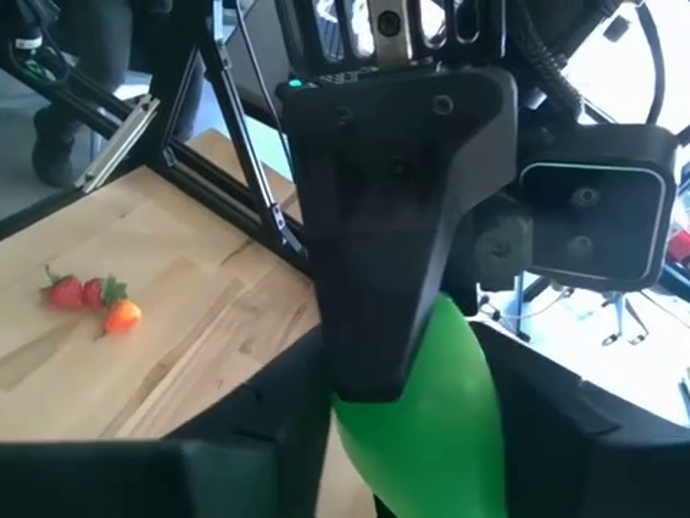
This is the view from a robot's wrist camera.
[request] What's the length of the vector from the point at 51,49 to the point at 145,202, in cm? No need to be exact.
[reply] 28 cm
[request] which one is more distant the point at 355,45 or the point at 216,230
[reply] the point at 216,230
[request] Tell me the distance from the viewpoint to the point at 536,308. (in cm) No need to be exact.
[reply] 273 cm
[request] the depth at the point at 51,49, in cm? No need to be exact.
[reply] 68 cm
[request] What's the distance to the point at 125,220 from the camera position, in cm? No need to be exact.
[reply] 60 cm
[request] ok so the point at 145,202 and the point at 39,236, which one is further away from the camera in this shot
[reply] the point at 145,202
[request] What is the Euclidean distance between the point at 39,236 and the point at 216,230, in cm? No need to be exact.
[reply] 21 cm
